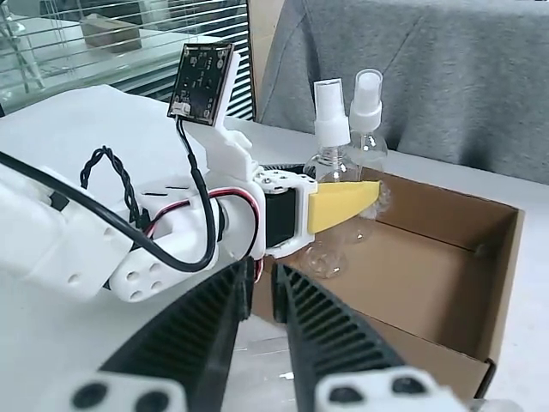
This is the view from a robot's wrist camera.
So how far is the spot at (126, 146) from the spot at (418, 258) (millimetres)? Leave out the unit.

366

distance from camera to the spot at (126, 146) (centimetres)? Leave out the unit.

48.2

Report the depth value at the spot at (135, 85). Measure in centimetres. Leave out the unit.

97.0

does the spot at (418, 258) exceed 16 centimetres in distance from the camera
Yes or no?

yes

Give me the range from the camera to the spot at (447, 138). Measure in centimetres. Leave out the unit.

44.0

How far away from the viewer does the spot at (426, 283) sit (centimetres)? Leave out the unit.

29.6

